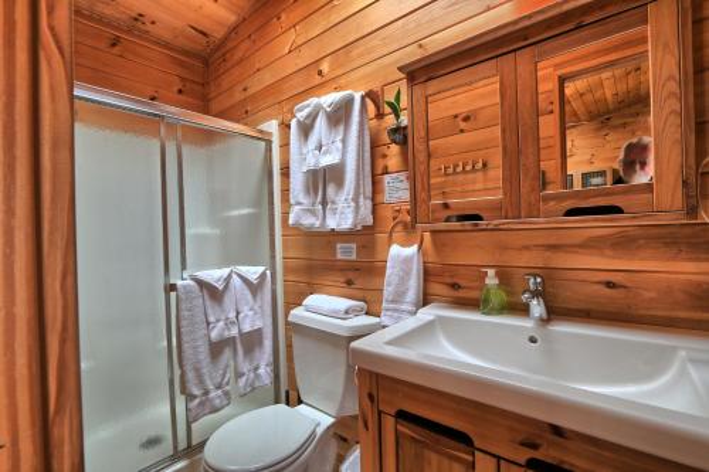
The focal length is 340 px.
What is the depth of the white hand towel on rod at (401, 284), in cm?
126.3
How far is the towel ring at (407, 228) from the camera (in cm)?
135.7
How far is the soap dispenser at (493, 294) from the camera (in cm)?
107.5
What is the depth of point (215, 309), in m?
1.514
